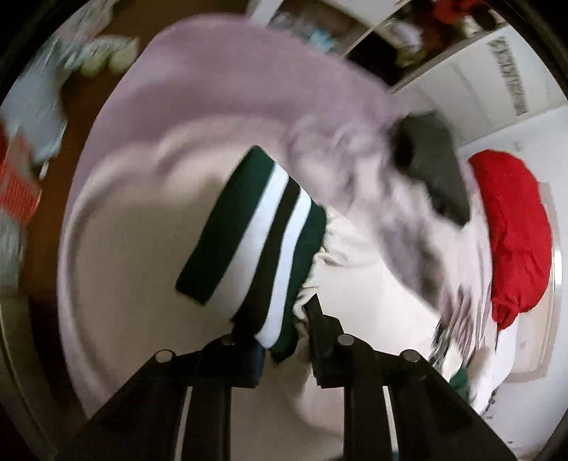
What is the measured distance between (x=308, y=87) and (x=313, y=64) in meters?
0.077

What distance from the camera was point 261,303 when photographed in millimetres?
82

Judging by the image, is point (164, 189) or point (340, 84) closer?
point (164, 189)

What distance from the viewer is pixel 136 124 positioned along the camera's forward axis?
142 mm

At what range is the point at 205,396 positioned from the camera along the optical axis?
1.94 inches

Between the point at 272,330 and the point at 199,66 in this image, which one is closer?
the point at 272,330

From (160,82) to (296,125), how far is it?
0.155 metres

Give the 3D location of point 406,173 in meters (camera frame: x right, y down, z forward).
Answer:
(0.191, -0.112, 0.294)

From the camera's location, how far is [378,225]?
22.9 centimetres

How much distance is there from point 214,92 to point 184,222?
13.7cm

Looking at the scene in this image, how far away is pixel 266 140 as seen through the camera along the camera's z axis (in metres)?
0.190

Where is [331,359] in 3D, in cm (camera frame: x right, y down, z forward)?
(1.6, 4.1, 7.0)

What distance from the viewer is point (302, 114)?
0.694ft

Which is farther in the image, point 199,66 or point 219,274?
point 199,66

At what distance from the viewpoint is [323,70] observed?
0.837 feet

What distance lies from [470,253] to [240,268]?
23.48 inches

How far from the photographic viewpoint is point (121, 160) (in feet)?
0.452

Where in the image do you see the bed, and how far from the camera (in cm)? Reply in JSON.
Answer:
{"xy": [220, 82], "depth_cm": 17.4}
